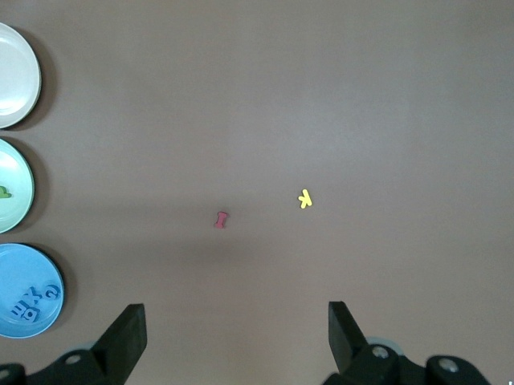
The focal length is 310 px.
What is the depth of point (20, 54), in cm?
59.0
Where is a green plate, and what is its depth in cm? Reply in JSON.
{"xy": [17, 180], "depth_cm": 61.9}
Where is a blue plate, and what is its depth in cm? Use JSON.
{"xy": [30, 281], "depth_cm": 63.9}
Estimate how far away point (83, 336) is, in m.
0.65
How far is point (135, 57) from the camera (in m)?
0.59
